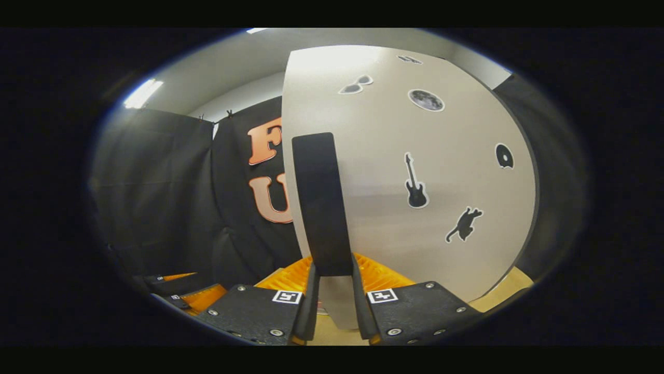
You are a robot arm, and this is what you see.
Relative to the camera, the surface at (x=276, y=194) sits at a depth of 84 centimetres.
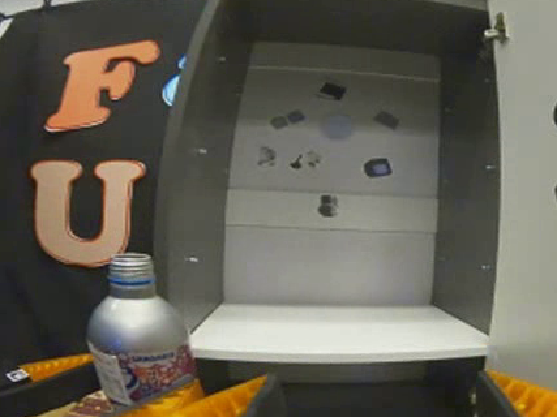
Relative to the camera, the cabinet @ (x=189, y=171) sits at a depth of 47 centimetres.
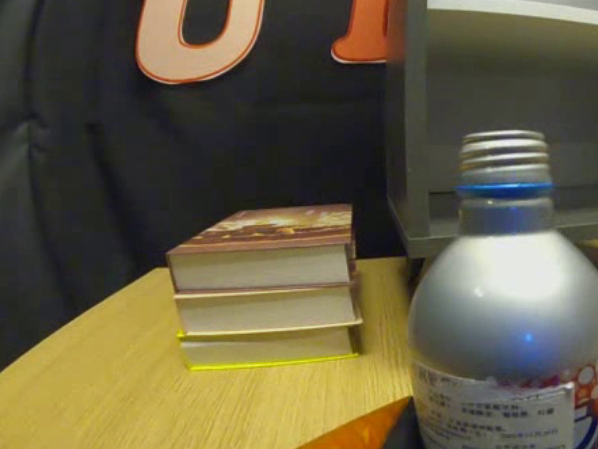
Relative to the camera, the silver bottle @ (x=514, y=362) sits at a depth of 8 centimetres.
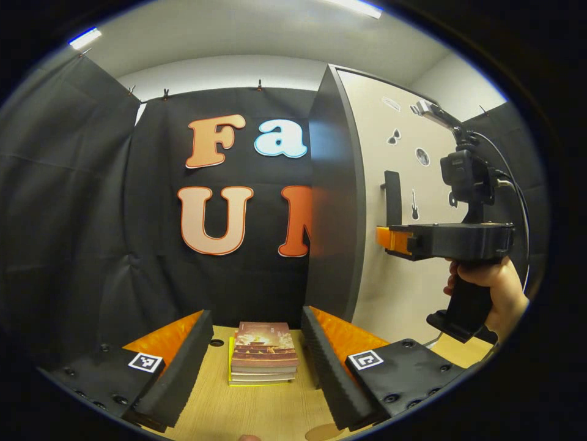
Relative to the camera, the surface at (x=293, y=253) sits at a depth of 77 centimetres.
